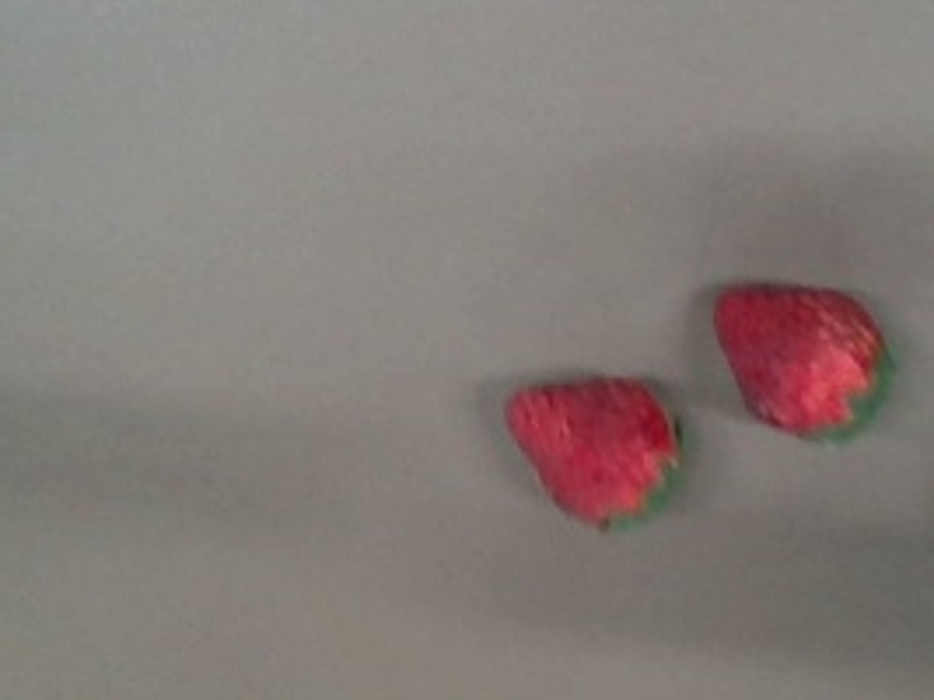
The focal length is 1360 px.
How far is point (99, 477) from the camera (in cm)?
31.2
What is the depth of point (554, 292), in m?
0.297
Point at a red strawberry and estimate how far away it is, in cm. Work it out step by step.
Pixel: (809, 362)
Edges: (729, 362), (890, 362)
Size in the image = 890 - 729 = 161 px
Actual size ≈ 3.3 cm
Depth = focal length · actual size / size in the image = 1360 · 3.3 / 161 = 27.9 cm
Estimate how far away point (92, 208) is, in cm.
29.6
